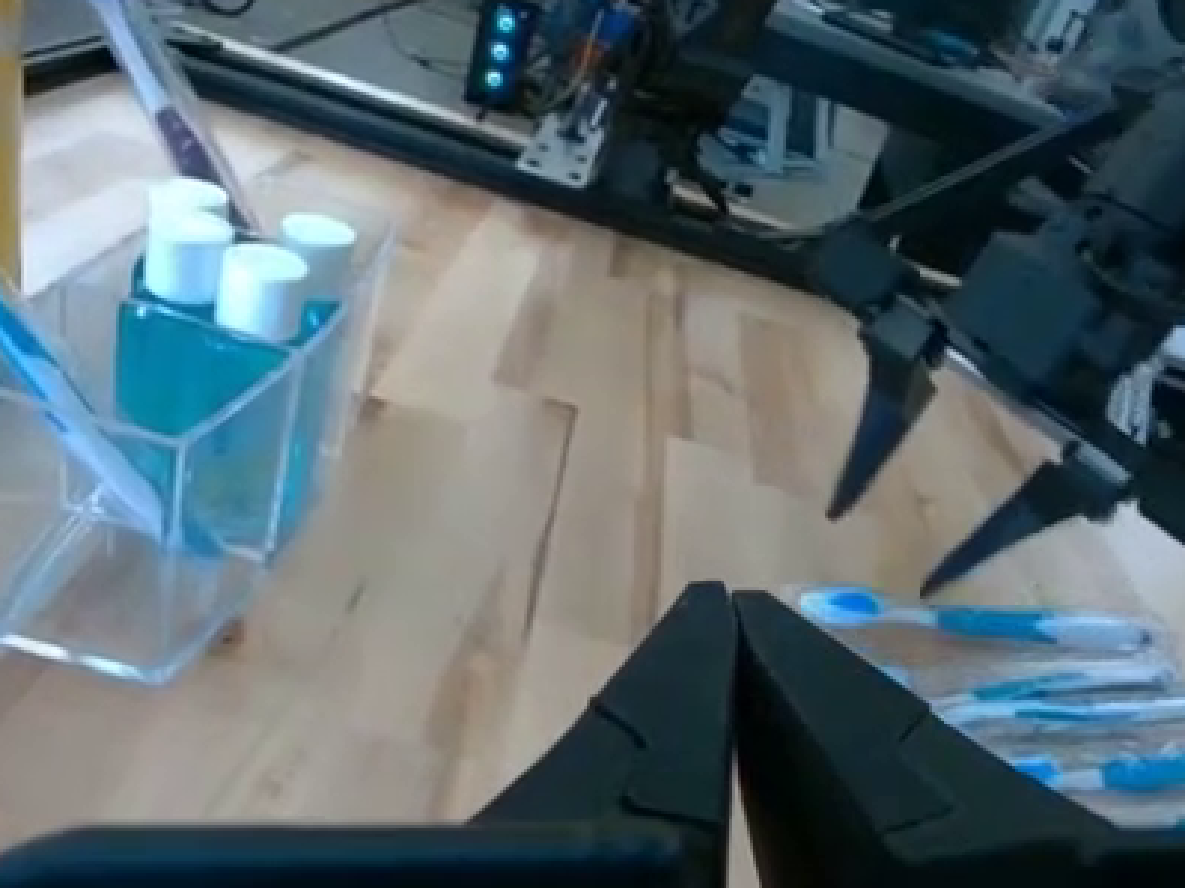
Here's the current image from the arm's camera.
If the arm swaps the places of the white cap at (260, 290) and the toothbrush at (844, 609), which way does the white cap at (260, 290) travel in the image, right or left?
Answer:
Right
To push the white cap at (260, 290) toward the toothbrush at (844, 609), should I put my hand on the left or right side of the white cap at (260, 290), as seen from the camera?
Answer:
Left
